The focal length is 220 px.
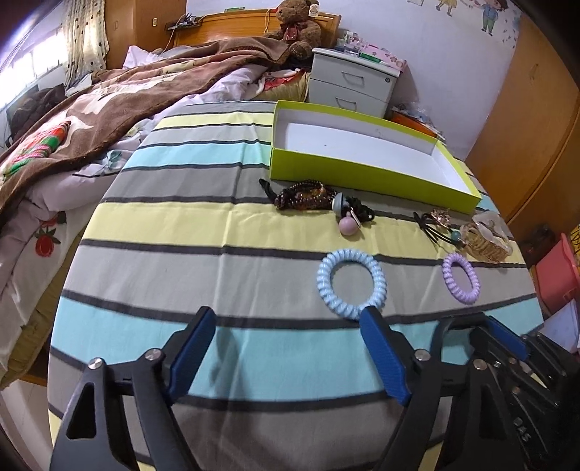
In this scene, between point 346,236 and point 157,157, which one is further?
point 157,157

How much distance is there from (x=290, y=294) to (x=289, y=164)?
0.114 m

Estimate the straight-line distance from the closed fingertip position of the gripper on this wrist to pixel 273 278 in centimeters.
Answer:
2.6

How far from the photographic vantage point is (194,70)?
25.52 inches

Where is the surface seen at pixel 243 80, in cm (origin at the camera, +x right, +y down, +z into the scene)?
(-14.3, -56.3, 57.5)

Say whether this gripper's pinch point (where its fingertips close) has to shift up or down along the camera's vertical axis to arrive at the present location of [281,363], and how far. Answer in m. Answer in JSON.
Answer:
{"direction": "down", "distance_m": 0.032}

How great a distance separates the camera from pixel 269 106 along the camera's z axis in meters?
0.319

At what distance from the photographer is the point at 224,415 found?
9.6 centimetres

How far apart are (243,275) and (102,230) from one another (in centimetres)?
14.3

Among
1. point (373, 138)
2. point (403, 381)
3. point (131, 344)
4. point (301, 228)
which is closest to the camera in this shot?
point (403, 381)

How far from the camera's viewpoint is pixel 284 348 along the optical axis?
0.124m

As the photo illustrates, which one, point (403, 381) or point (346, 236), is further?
point (346, 236)

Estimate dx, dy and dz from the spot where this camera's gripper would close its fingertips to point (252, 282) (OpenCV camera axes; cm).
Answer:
(-2.3, -1.3, 1.6)

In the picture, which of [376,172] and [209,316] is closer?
[209,316]

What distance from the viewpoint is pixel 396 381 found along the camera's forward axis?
68 millimetres

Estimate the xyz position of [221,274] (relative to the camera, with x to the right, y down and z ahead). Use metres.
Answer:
(-0.045, 0.017, 0.147)

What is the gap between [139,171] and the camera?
0.198 metres

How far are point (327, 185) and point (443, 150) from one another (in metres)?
0.249

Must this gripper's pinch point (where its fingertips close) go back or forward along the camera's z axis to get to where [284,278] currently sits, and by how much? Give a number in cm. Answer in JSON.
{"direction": "forward", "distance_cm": 2.0}

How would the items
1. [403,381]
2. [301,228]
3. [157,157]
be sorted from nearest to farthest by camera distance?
[403,381]
[301,228]
[157,157]

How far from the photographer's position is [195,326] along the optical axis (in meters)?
0.095

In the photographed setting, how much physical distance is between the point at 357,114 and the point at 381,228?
0.200m

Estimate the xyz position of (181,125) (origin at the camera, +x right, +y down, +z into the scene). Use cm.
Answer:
(-15.5, -18.1, 26.4)

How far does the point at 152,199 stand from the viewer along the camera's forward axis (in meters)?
0.177

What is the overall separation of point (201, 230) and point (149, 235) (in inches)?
1.80

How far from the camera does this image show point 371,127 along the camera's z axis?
0.287 meters

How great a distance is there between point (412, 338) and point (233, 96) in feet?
2.280
